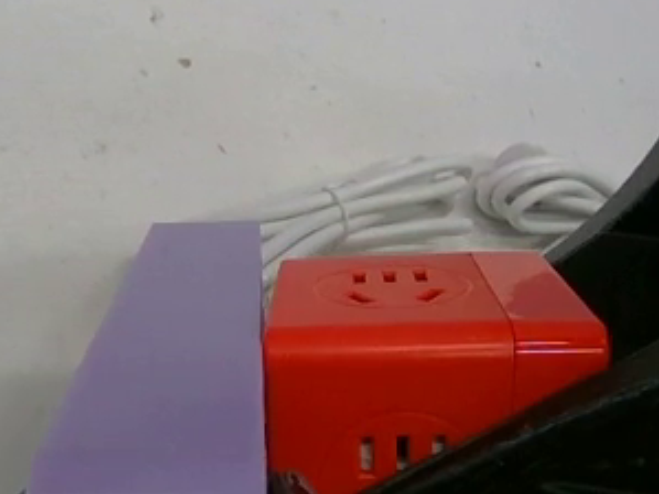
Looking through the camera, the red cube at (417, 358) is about 14.7 cm away.
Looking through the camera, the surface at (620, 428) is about 13.9 cm away.
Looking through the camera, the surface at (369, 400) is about 14.9 cm away.
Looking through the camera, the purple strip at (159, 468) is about 11.0 cm away.
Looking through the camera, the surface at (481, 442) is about 14.6 cm away.
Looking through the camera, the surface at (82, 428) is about 11.7 cm away.
